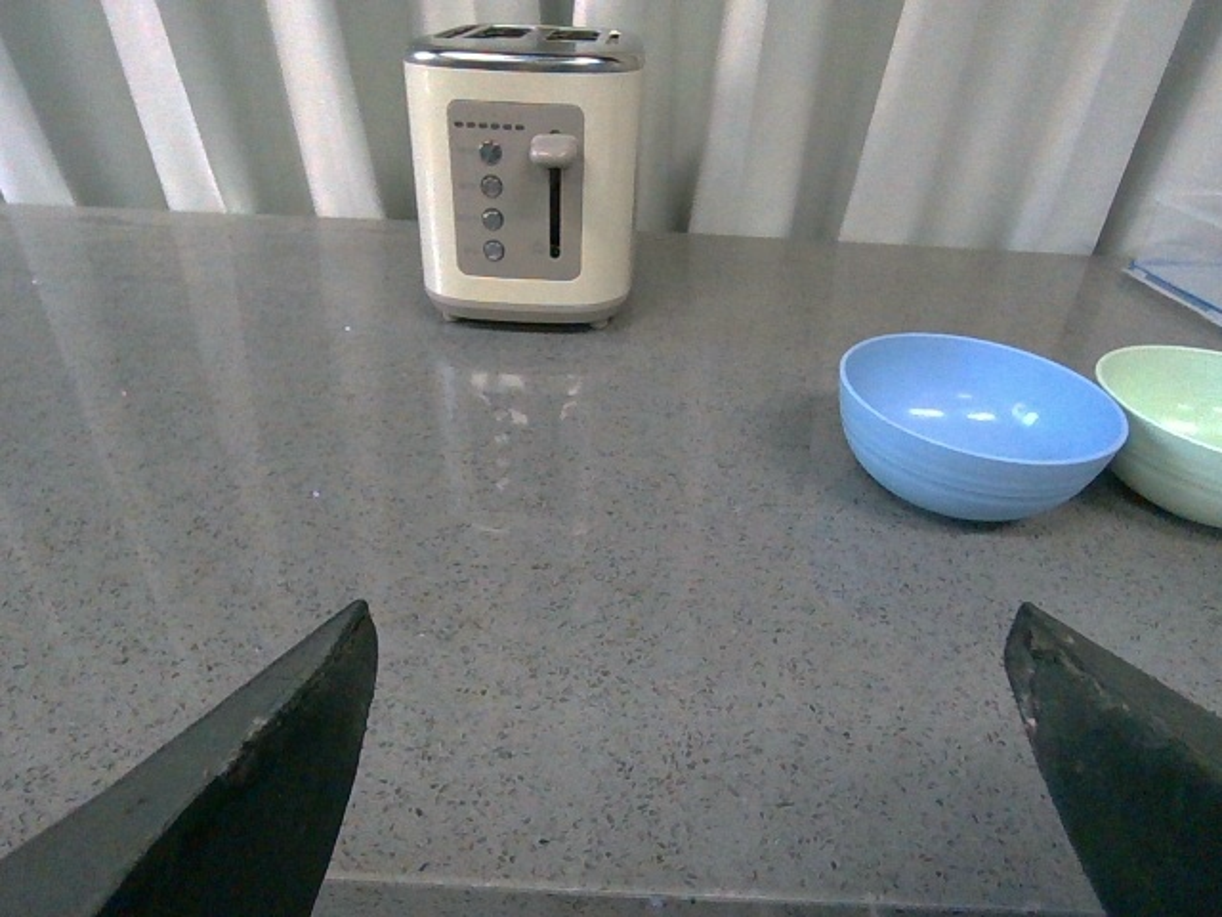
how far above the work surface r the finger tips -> about 14.7 cm
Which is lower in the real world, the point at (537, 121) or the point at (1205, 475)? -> the point at (1205, 475)
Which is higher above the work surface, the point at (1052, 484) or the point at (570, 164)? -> the point at (570, 164)
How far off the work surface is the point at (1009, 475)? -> about 4.8 cm
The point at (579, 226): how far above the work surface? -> about 8.1 cm
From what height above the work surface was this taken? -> about 22.0 cm
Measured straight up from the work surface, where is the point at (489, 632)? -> about 0.0 cm
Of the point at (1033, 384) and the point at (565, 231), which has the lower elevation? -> the point at (1033, 384)
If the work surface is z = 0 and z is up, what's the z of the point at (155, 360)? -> about 0.0 cm
